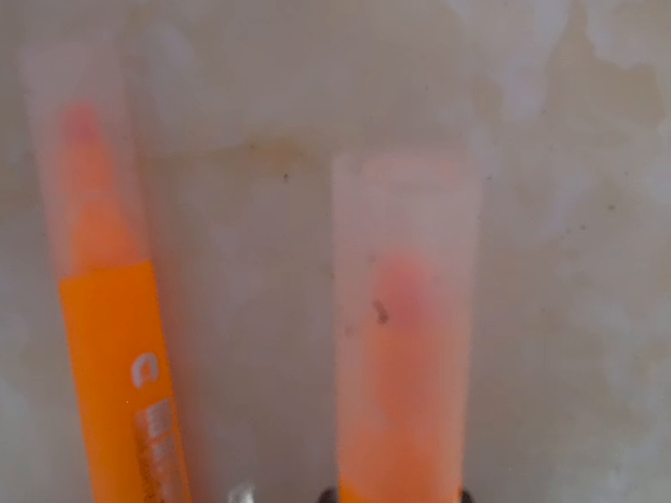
From where this photo was taken, how far away is the spot at x=247, y=220?
4.2 inches.

Camera distance of the spot at x=666, y=108?
3.7 inches.

What's the depth to the spot at x=387, y=151?
4.0 inches.

